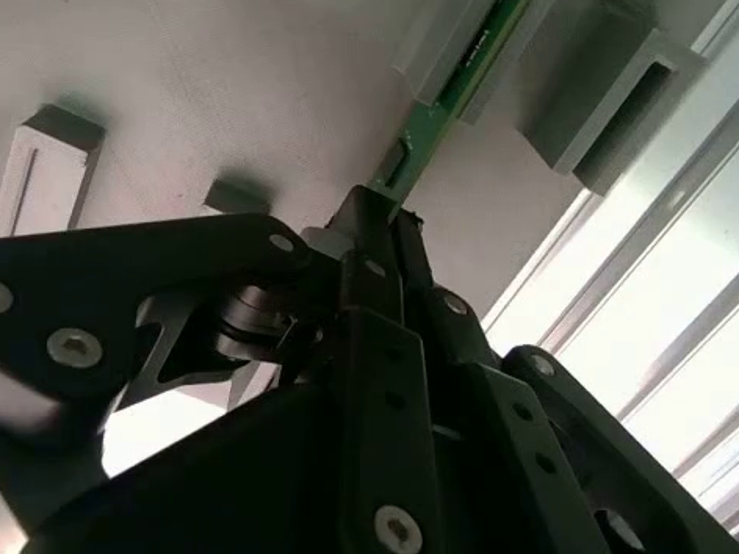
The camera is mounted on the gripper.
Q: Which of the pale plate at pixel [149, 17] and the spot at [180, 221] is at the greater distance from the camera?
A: the pale plate at pixel [149, 17]
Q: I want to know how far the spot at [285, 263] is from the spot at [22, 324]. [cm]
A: 4.9 cm
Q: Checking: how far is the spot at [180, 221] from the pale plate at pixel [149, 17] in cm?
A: 6.6 cm
